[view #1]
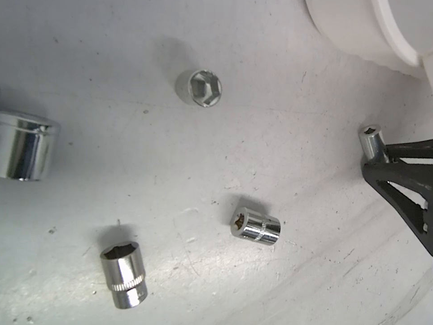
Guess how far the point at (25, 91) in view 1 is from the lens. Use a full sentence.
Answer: The image puts the point at (25, 91) in view 1 at a depth of 5.3 inches.
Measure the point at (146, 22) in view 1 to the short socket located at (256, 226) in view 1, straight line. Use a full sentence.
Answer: The distance from the point at (146, 22) in view 1 to the short socket located at (256, 226) in view 1 is 4.2 inches.
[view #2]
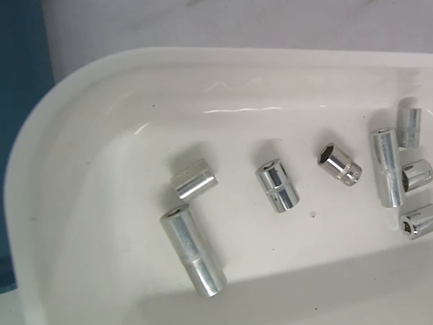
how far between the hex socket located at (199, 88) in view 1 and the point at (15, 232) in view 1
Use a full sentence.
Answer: distance from the hex socket located at (199, 88) in view 1 to the point at (15, 232) in view 1 is roughly 3.6 inches
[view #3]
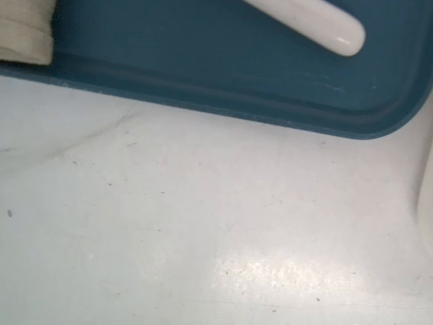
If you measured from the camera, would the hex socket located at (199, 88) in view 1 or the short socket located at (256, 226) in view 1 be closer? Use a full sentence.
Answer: Comparing how far the hex socket located at (199, 88) in view 1 and the short socket located at (256, 226) in view 1 are from the camera, the nearer is the hex socket.
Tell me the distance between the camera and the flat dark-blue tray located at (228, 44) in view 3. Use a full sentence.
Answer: The range from the camera to the flat dark-blue tray located at (228, 44) in view 3 is 5.7 inches.
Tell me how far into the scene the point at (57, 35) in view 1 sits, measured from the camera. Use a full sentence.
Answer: By my estimate, the point at (57, 35) in view 1 is 5.3 inches from the camera.
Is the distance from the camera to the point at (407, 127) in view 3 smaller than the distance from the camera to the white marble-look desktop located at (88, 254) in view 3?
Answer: yes
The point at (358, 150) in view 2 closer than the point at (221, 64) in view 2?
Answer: no
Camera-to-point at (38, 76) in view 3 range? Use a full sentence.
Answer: Measured from the camera, the point at (38, 76) in view 3 is 5.7 inches away.
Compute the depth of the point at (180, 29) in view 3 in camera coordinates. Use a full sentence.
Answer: The distance from the camera to the point at (180, 29) in view 3 is 5.7 inches.
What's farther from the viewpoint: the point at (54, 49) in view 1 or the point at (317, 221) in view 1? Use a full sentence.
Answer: Of the point at (54, 49) in view 1 and the point at (317, 221) in view 1, the one with the larger depth is the point at (317, 221) in view 1.
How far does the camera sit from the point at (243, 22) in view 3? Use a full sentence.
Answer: The camera's distance to the point at (243, 22) in view 3 comes out to 5.6 inches.
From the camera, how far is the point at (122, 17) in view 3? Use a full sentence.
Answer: The point at (122, 17) in view 3 lies at roughly 5.8 inches from the camera.
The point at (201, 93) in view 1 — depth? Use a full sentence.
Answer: Along the camera's viewing axis, the point at (201, 93) in view 1 is 5.6 inches out.
